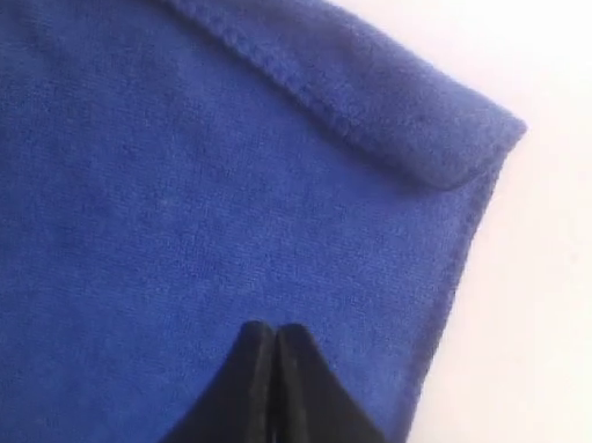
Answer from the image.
> What is the depth value of the stitched hem at pixel x=250, y=49, in inches? Tell me briefly.
Depth: 7.3 inches.
> how about point x=262, y=10, is it farther than 10 inches from the camera
Write 1 for yes and 0 for no.
0
> What's the distance from my viewpoint to point x=411, y=211, in inches? Tell me briefly.
The camera is 7.9 inches from point x=411, y=211.
> How far does the camera sit from point x=38, y=355, in inches? Tell me briefly.
The depth is 7.5 inches.
> Which of point x=348, y=345 and point x=33, y=57 is at the front, depth-wise? Tell me briefly.
Point x=33, y=57 is closer.
> Depth to point x=341, y=109, please. Give it in inches. Tell me briefly.
Approximately 7.5 inches.
